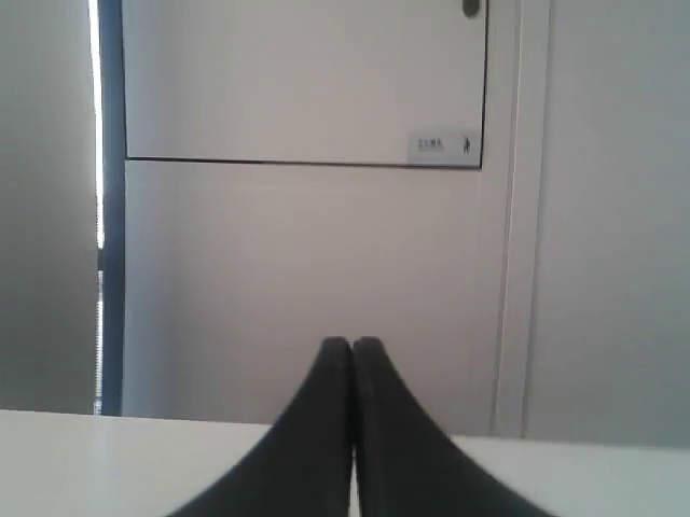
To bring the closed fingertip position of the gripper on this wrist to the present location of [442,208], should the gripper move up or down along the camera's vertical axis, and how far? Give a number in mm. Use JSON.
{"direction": "up", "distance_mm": 88}

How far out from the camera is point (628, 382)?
1.105 meters

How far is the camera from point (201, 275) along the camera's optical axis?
1.188 meters

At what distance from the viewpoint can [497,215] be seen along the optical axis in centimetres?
112.5

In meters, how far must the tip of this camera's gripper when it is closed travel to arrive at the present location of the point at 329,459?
0.049

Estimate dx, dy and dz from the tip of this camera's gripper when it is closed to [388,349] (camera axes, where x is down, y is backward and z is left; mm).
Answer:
(219, -1036, -98)

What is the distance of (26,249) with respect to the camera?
3.860 ft

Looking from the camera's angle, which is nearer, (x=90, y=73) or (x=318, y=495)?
(x=318, y=495)

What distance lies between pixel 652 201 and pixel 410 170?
0.492 metres

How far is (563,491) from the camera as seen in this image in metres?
0.612

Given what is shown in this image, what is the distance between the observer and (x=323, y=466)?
69 millimetres

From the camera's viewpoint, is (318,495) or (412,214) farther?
(412,214)

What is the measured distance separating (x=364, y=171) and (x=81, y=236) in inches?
24.92

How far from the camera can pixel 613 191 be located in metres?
1.093

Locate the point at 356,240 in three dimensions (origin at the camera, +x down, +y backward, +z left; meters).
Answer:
(0.014, -1.159, -0.029)

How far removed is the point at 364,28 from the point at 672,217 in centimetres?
74.3

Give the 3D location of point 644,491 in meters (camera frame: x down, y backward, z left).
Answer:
(0.299, -0.621, -0.349)

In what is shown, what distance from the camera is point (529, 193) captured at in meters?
1.109

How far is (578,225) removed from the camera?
110.2cm

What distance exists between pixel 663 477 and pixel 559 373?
1.524ft

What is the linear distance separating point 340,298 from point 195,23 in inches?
26.89

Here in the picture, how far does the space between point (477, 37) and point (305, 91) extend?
38.0cm

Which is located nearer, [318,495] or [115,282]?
[318,495]

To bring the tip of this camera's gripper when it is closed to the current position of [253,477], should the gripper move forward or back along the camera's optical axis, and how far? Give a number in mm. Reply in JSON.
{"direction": "back", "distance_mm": 53}

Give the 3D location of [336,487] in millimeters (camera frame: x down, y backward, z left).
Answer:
(31, -65, 1)
